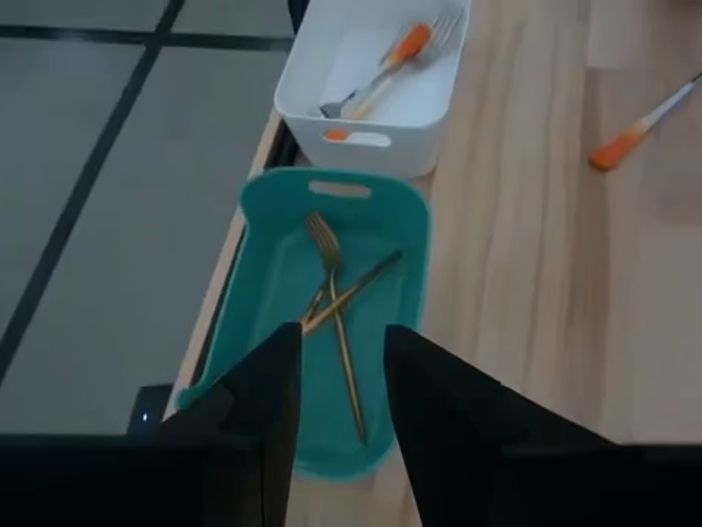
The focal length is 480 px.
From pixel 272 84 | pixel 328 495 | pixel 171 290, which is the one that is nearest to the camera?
pixel 328 495

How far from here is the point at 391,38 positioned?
48.5 centimetres

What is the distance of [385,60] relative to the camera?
476mm

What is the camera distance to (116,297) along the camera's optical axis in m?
1.341

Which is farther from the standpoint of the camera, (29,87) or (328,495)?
(29,87)

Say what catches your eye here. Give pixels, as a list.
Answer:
- white bin (335, 109)

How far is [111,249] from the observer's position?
141.2 cm

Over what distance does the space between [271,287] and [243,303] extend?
3.5cm

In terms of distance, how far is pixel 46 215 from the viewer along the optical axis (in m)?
1.492

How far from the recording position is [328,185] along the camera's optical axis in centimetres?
36.2

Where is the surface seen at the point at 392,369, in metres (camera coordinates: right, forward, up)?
(0.008, 0.099, -0.022)

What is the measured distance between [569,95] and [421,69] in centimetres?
13.6

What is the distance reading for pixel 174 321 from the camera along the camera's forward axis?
4.233 feet

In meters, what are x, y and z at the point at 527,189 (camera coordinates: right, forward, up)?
(0.147, 0.414, 0.062)

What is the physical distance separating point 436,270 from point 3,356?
1.451 m

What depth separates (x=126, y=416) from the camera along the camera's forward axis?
1.196 m

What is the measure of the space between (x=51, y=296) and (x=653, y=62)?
1.528 meters

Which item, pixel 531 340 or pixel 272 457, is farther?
pixel 531 340
